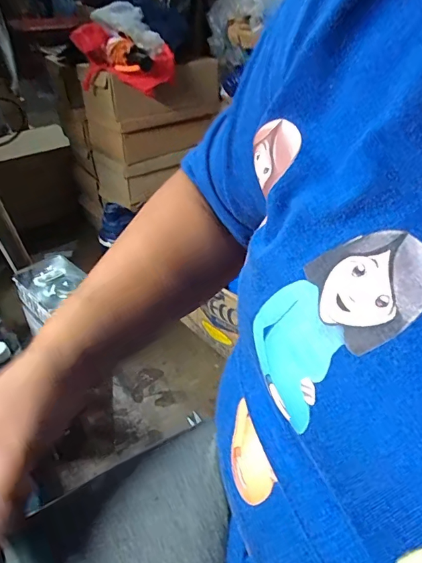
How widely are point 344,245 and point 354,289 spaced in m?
0.020

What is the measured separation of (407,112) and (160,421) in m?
0.778

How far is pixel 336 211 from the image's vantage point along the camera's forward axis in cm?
17.2

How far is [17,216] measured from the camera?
133.5 centimetres

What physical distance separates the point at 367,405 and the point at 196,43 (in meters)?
1.142

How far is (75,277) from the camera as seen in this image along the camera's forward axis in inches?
32.34

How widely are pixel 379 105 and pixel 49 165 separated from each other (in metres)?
1.318

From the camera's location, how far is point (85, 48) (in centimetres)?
98.2

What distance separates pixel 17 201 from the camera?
1308 millimetres

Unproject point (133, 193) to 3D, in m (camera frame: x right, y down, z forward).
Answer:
(-0.196, -0.223, 1.085)

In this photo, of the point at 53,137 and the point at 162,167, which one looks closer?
the point at 162,167

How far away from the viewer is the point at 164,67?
0.972 m

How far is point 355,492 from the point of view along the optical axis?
13.6 centimetres

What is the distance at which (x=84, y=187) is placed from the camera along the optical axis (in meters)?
1.453

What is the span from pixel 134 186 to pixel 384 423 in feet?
3.341

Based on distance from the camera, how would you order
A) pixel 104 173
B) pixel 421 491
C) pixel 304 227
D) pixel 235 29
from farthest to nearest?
pixel 104 173 > pixel 235 29 > pixel 304 227 > pixel 421 491

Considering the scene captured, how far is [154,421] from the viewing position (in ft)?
2.747

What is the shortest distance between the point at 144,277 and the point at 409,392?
21.5 cm

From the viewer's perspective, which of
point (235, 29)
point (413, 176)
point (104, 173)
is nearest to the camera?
point (413, 176)

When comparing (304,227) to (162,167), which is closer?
(304,227)

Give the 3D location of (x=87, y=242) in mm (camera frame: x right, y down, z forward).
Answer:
(-387, -121, 1334)

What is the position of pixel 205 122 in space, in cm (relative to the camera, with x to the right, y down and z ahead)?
(-1.5, -42.6, 114.5)

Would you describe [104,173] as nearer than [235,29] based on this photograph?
No
